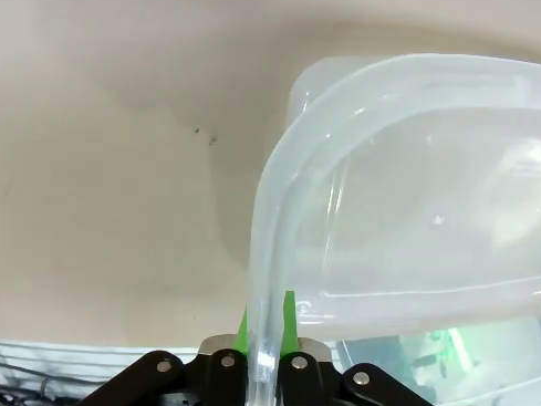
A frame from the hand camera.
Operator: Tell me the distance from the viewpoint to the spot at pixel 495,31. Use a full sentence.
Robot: In this image, the depth of the spot at pixel 495,31 is roughly 157 mm.
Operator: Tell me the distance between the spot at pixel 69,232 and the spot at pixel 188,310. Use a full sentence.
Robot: The distance of the spot at pixel 69,232 from the spot at pixel 188,310 is about 86 mm.
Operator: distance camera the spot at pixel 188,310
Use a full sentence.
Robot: The spot at pixel 188,310 is at a depth of 234 mm.
